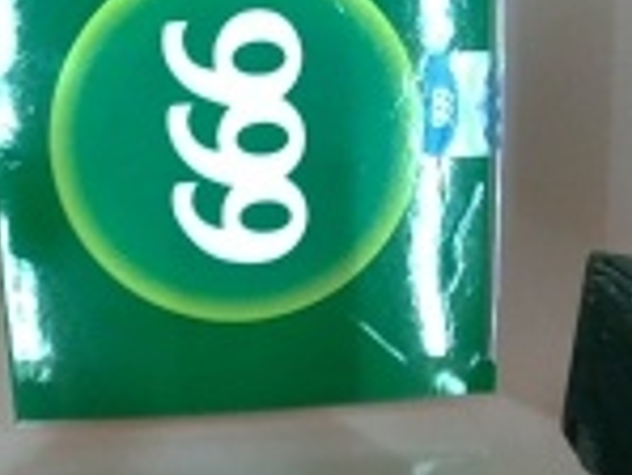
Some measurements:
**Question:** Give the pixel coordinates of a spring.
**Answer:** This photo doesn't show any spring.

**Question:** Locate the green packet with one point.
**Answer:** column 239, row 120

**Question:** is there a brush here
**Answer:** no

